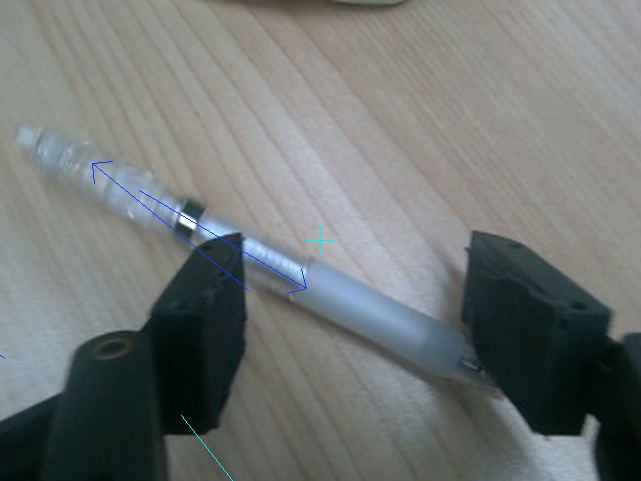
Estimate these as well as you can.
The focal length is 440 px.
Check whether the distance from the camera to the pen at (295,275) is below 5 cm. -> no
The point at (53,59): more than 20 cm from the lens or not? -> no
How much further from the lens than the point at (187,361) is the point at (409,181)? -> 5.4 cm
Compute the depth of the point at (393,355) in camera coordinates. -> 10.5 cm
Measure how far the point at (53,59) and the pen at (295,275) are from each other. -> 11.4 cm
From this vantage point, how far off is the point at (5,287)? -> 11.5 cm
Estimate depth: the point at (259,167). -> 12.6 cm
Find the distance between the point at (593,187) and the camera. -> 12.0 cm
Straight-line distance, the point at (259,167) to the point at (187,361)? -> 7.0 cm
